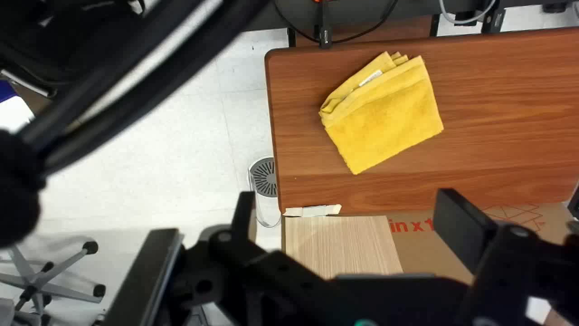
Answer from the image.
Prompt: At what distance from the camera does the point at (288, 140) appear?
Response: around 61.3 cm

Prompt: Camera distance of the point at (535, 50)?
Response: around 52.3 cm

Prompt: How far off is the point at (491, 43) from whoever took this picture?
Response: around 51.8 cm

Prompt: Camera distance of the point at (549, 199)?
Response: around 68.4 cm

